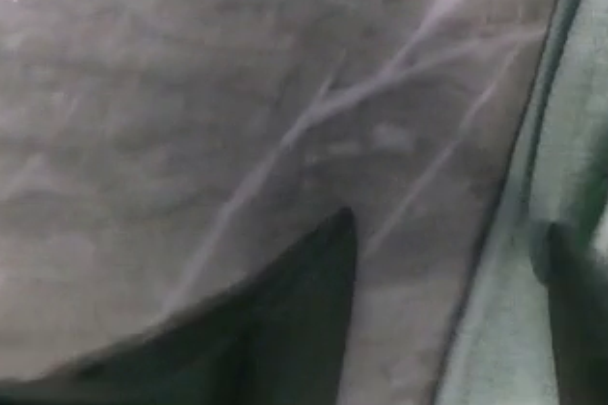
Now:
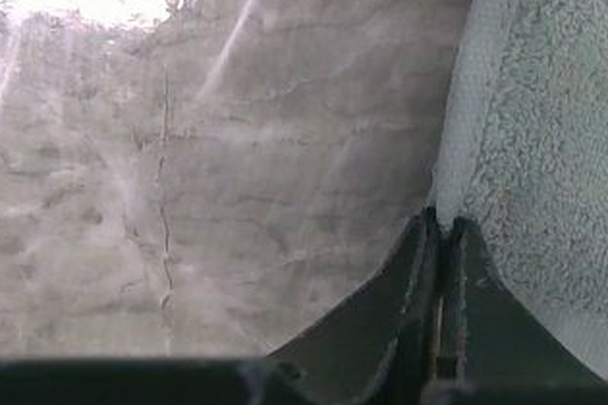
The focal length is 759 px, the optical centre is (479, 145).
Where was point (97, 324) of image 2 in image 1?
out of view
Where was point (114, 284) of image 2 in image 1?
out of view
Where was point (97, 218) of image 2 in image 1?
hidden
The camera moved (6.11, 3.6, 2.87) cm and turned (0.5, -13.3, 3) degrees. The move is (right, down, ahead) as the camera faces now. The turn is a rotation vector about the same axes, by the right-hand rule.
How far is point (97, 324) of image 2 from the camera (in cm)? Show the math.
In image 1: out of view, so can't triangulate
Depth by eye ≈ 14.7 cm
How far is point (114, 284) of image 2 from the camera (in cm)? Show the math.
In image 1: out of view, so can't triangulate
Depth by eye ≈ 14.4 cm
